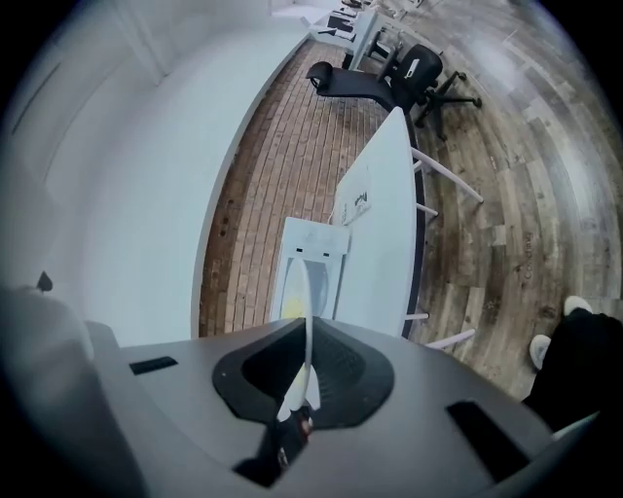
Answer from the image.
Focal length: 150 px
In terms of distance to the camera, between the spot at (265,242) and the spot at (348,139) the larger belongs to the spot at (348,139).
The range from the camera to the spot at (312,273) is 59 centimeters.
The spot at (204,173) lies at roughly 63 centimeters from the camera.
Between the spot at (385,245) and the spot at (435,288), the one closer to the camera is the spot at (385,245).
